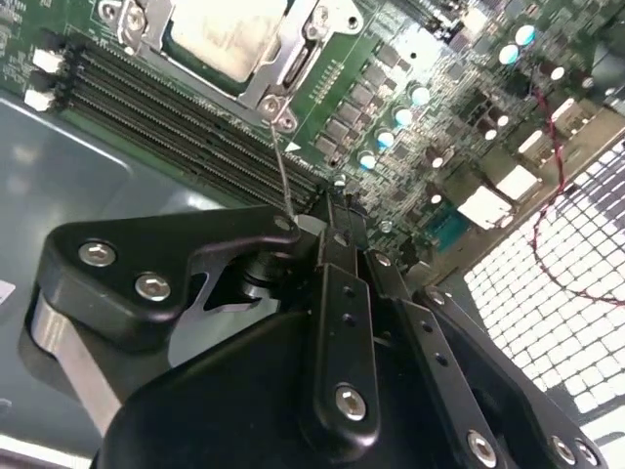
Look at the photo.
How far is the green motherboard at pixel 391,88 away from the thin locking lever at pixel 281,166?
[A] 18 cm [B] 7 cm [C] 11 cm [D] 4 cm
B
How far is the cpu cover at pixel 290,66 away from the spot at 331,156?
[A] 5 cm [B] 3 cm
A
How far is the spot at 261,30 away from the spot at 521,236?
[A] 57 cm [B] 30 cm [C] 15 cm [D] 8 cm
C
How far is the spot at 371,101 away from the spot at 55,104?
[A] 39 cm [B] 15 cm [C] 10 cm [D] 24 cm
B
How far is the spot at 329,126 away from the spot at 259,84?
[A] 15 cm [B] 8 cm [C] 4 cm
C
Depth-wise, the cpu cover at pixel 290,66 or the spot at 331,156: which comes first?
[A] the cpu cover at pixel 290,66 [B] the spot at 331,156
A
